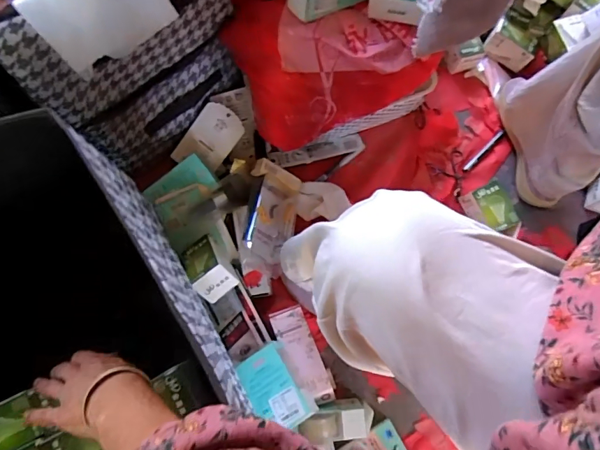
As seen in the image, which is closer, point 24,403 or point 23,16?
point 23,16

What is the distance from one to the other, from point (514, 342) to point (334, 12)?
0.45m

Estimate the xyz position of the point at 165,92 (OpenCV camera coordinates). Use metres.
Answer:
(-0.205, -0.201, 0.640)

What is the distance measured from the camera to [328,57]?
52.9cm

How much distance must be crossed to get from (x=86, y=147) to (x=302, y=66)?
0.28m

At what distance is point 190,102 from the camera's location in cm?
67.9

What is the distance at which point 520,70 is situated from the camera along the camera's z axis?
78.1cm

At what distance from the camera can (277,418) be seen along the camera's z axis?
21.94 inches

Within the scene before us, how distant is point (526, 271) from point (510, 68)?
67.1 cm

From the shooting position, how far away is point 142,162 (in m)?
0.70

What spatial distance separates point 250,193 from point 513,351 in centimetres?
51.6

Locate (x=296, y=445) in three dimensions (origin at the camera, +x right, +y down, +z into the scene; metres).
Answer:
(-0.002, 0.150, 0.286)

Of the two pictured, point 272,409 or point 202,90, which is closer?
point 272,409

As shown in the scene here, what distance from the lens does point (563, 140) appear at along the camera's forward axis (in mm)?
553

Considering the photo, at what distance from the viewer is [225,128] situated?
2.274 ft

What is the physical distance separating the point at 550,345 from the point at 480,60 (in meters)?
0.70

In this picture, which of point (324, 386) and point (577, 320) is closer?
point (577, 320)

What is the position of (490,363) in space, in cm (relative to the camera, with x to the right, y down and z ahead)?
(10.7, 7.7, 23.4)

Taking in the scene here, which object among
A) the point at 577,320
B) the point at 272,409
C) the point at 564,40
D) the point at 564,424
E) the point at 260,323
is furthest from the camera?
the point at 564,40

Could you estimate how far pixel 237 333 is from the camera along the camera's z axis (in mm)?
635

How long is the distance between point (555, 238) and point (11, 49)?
808 millimetres

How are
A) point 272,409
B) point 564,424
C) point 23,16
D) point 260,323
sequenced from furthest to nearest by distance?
1. point 260,323
2. point 272,409
3. point 23,16
4. point 564,424

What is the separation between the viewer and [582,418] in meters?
0.13
